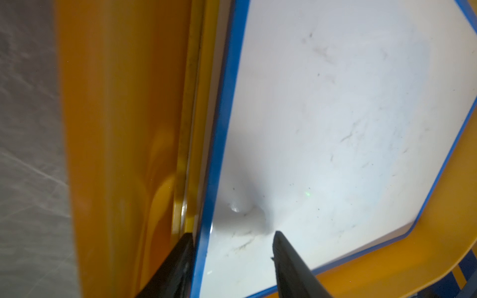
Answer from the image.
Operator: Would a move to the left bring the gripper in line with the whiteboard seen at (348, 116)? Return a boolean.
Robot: False
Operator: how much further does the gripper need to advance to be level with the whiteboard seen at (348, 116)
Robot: ~2.9 centimeters
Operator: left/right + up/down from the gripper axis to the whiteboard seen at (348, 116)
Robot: 6.5 centimeters right, 6.0 centimeters up
